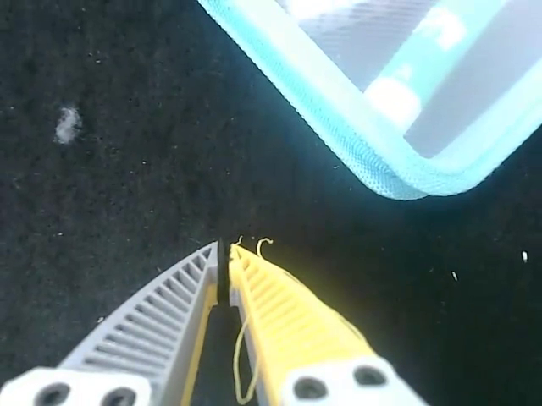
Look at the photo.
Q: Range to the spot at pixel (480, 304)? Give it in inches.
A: 5.6in.
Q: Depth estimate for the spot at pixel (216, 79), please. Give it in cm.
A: 15.2cm.
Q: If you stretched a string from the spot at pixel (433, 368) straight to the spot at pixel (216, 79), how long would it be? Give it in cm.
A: 13.5cm.
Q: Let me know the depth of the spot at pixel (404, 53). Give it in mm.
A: 136mm.
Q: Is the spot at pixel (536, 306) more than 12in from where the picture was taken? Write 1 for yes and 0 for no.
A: 0
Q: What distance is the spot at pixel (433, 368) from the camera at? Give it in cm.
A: 14.0cm.
